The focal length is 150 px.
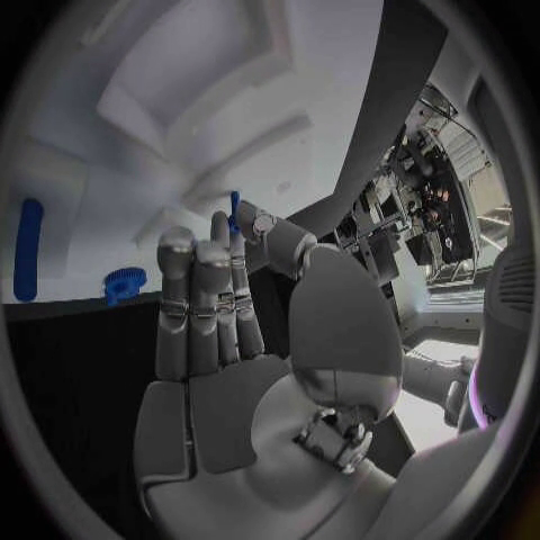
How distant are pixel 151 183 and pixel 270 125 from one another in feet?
0.291

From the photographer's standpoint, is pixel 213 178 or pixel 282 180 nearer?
pixel 213 178

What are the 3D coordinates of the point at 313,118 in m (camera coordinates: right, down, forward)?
(0.035, -0.092, 0.091)

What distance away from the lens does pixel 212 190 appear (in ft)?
0.384

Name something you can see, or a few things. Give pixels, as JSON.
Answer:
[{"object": "small blue peg", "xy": [233, 210]}]

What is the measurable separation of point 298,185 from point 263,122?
100 millimetres

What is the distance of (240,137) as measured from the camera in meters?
0.086

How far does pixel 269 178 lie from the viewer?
137mm

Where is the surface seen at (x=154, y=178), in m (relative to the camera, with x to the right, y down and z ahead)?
(-0.076, -0.049, 0.079)

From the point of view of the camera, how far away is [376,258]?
3.742 ft

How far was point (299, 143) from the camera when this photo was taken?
0.355 feet

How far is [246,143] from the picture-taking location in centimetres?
9.2

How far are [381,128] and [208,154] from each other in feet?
0.615

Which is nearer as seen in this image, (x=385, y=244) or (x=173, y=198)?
(x=173, y=198)

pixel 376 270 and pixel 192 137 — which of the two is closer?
pixel 192 137

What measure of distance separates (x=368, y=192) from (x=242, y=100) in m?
1.446

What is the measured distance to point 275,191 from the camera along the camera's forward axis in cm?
16.4

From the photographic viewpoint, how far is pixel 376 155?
167 mm
